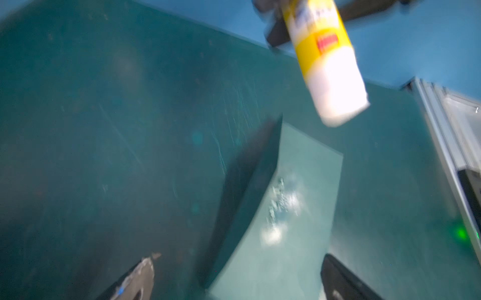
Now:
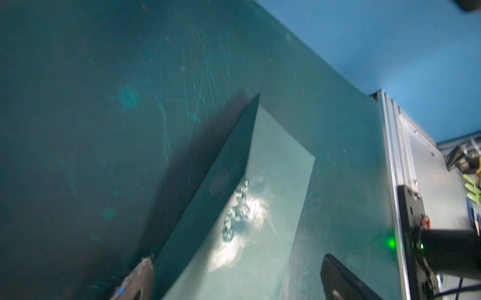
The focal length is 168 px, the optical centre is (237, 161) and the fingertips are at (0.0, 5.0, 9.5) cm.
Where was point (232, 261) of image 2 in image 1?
[278, 240]
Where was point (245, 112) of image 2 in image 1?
[274, 130]
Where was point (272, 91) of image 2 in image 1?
[295, 110]
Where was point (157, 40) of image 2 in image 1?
[208, 97]
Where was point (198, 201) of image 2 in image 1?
[247, 196]
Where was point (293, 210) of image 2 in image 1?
[328, 200]
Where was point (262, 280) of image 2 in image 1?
[307, 256]
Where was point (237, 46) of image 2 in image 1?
[261, 85]
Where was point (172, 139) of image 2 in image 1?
[225, 159]
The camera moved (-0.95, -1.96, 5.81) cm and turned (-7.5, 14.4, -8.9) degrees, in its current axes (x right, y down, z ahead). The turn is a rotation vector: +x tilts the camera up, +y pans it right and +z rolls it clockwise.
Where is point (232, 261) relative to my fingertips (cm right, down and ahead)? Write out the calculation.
Same point in image 1: (278, 240)
Lens distortion: small
Without the rotation = (278, 240) rotated by (7.5, -14.4, 8.9) degrees = (224, 215)
Disparity in y = 215 - 261 = -46 px
Pixels from centre = 215 - 161 = 54 px
Depth = (focal length * move down - pixels from centre * move ahead) / disparity = (168 * (-1.96) - 54 * 5.81) / (-46) = (-329.28 - 313.74) / (-46) = -643.02 / (-46) = 14.0 cm
Right of the camera ~ -0.4 cm
Down from the camera ~ 7.7 cm
Offset = (right, down, depth) - fingertips = (-0.4, 7.7, 14.0) - (0.0, 5.0, 9.5) = (-0.4, 2.7, 4.5) cm
Is that point where the fingertips would close? no
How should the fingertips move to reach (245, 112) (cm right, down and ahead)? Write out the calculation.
Same point in image 1: (274, 130)
Lens distortion: small
Without the rotation = (274, 130) rotated by (7.5, -14.4, 8.9) degrees = (238, 111)
Disparity in x = 238 - 245 = -7 px, too small to triangulate
Estimated depth ~ 18.8 cm
Right of the camera ~ 0.9 cm
Down from the camera ~ -5.1 cm
Offset = (right, down, depth) - fingertips = (0.9, -5.1, 18.8) - (0.0, 5.0, 9.5) = (0.9, -10.1, 9.3) cm
Is that point where the fingertips would close? no
